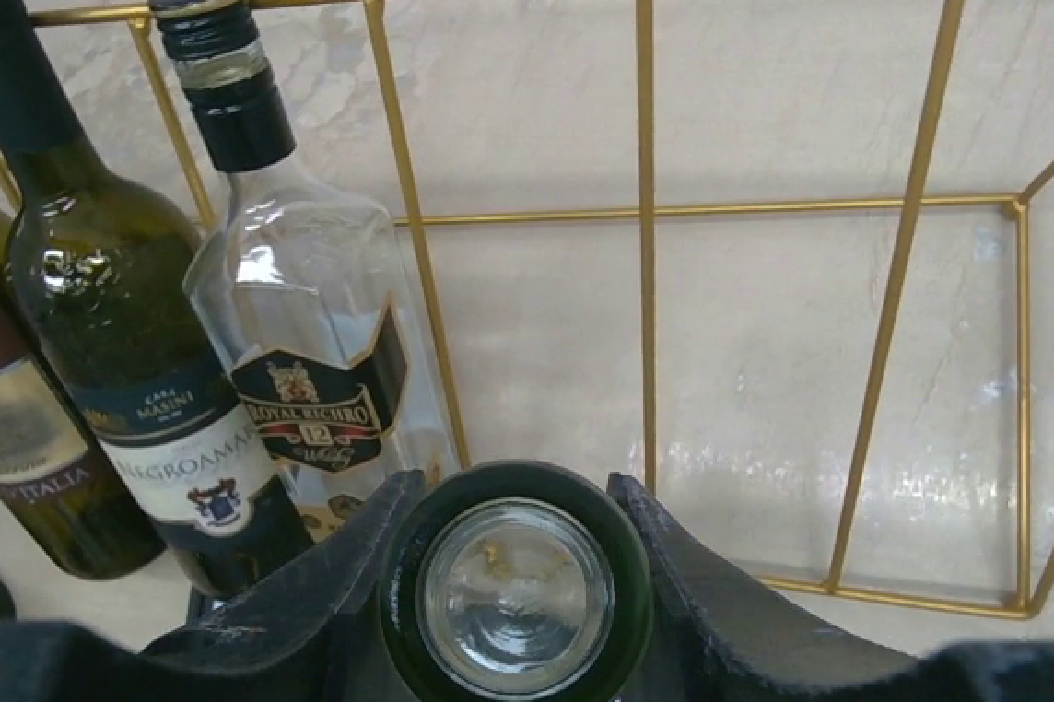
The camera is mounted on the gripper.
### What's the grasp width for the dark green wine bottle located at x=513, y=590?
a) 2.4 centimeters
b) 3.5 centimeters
b

